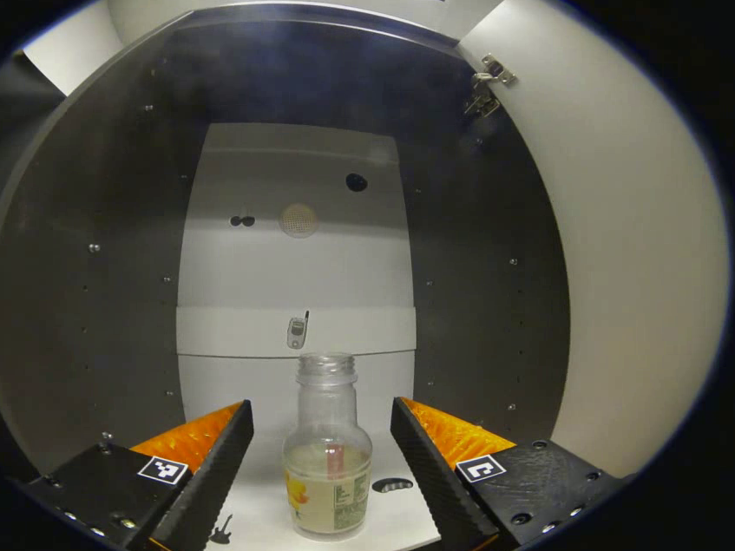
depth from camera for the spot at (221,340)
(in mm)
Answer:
about 304 mm
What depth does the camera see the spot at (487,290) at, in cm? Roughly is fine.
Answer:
about 26 cm
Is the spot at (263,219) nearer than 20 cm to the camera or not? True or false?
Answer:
false
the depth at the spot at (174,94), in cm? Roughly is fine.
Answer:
about 19 cm
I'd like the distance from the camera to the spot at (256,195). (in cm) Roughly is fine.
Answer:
about 36 cm
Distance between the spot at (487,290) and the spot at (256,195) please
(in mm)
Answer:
about 331 mm
